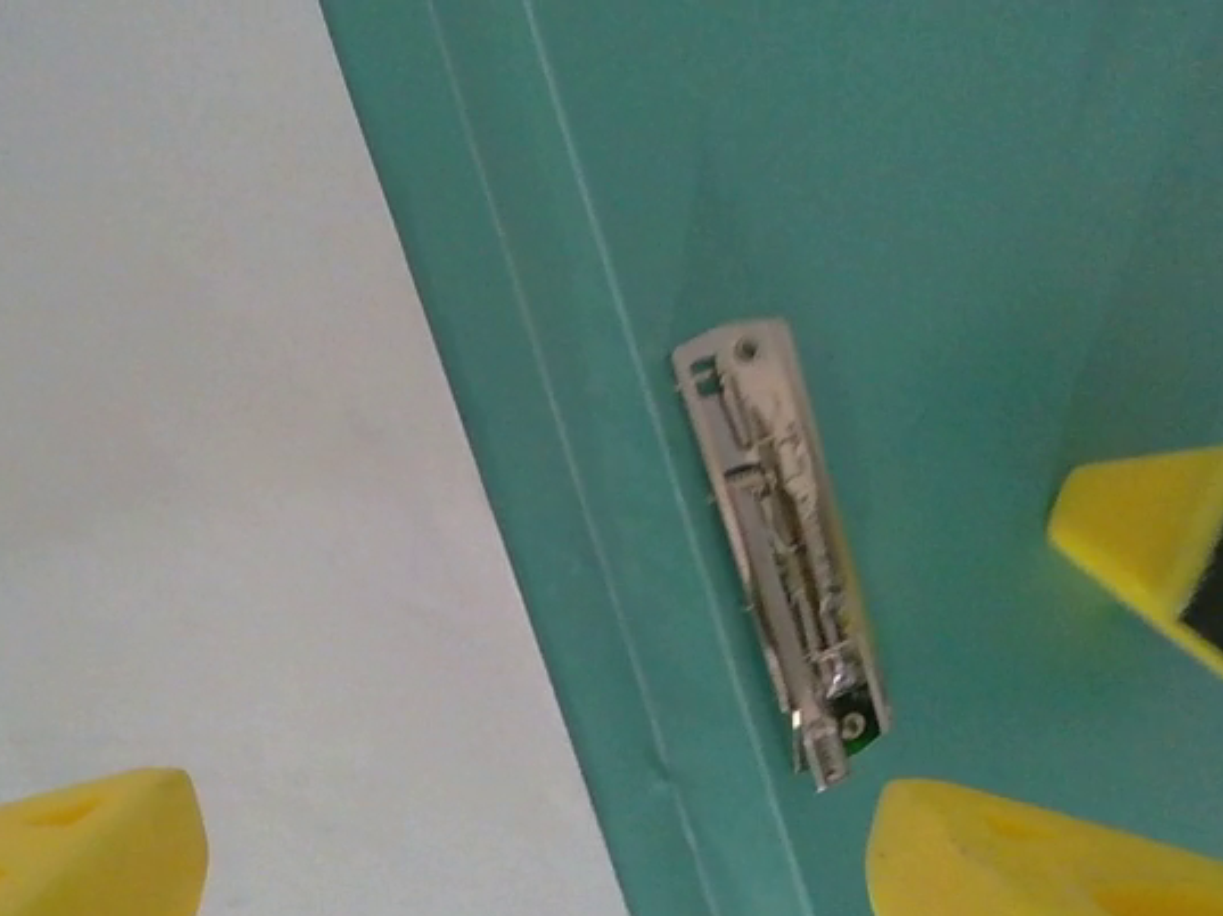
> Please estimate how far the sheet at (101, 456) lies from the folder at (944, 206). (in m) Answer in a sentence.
The straight-line distance between the sheet at (101, 456) and the folder at (944, 206) is 0.196 metres.
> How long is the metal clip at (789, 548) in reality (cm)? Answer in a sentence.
Physically, the metal clip at (789, 548) is about 10.0 centimetres in length.
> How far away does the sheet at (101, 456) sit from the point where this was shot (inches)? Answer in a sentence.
Measured from the camera, the sheet at (101, 456) is 6.1 inches away.
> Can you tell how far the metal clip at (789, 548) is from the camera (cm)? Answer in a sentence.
In this image, the depth of the metal clip at (789, 548) is roughly 19.6 centimetres.
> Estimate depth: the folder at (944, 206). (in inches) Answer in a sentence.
The folder at (944, 206) sits 8.4 inches from the camera.
